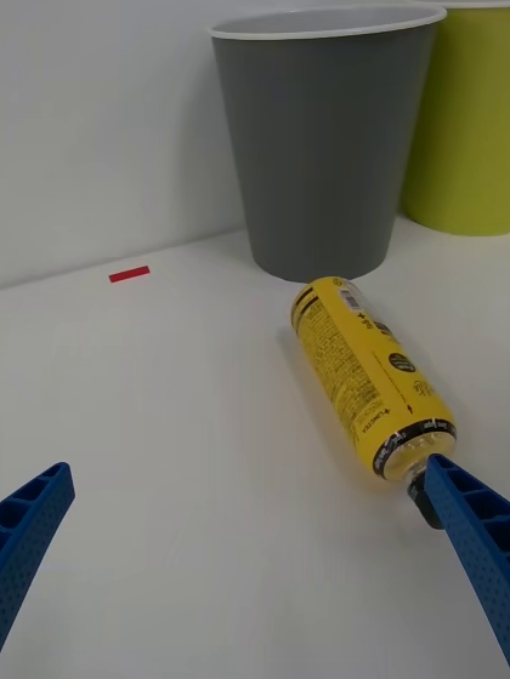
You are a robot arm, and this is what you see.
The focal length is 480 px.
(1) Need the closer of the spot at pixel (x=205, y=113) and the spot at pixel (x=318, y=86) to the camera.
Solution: The spot at pixel (x=318, y=86)
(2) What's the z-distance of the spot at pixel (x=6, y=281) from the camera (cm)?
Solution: 55.0 cm
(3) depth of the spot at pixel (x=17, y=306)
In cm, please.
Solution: 52.1 cm
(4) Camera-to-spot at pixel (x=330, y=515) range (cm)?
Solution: 29.4 cm
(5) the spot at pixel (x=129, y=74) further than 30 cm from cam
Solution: Yes
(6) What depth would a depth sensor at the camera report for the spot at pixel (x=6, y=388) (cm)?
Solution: 41.4 cm
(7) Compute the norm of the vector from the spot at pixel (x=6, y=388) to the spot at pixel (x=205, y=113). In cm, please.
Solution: 35.3 cm
